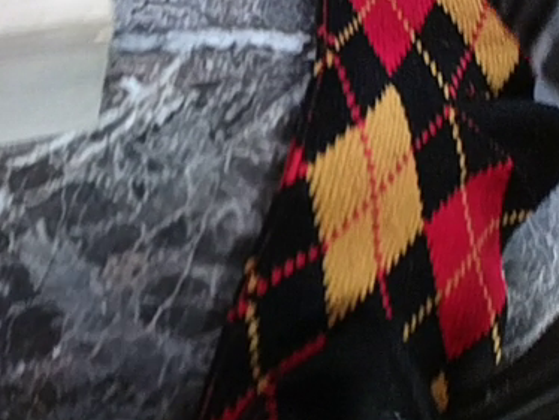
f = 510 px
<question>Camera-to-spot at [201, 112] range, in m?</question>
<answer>0.116 metres</answer>
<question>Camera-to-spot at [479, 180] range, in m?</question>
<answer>0.136 metres</answer>
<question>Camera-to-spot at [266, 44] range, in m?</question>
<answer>0.125 metres</answer>
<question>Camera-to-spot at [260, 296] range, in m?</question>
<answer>0.112 metres</answer>
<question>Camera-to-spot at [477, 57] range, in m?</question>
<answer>0.143 metres</answer>
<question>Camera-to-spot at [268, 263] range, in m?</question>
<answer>0.114 metres</answer>
